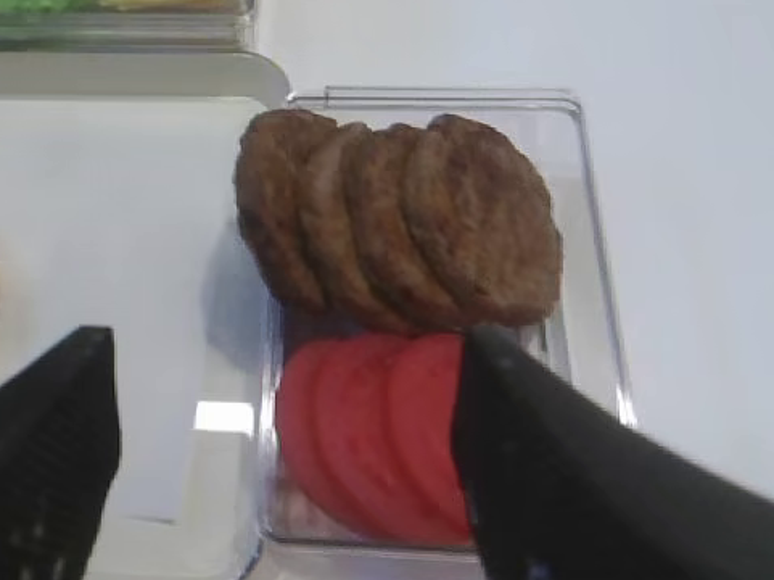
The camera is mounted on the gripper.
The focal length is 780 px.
Forward distance along the gripper's axis, fingertips to the red slices?
Around 13.7 centimeters.

distance left right from fingers to the meat patties?
Right 5.1 centimeters.

Based on the wrist camera, what up or down move of the end effector aligns it with the red slices?
Down 10.8 centimeters.

Forward gap along the gripper's axis between gripper tips and the meat patties?
Around 18.6 centimeters.

Right or left: which way to slide the gripper toward the red slices?
Right.

